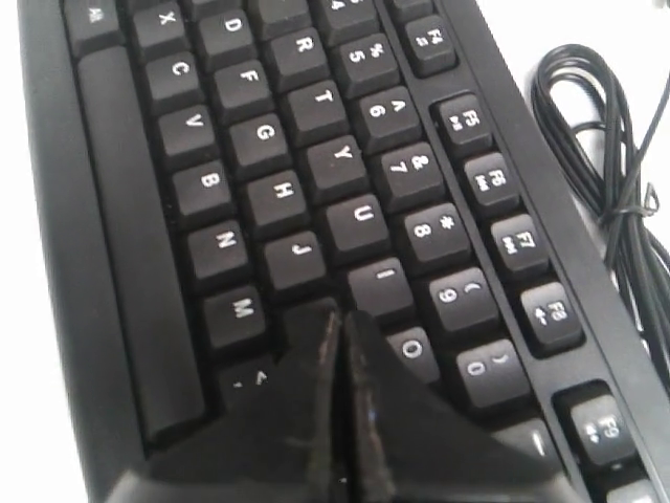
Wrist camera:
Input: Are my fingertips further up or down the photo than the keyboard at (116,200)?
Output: down
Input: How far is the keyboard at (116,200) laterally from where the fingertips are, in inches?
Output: left 2.5 in
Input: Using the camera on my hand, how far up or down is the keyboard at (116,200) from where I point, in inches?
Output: up 1.2 in
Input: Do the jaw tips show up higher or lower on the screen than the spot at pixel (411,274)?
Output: lower
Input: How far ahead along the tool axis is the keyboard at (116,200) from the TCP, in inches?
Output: around 1.6 in
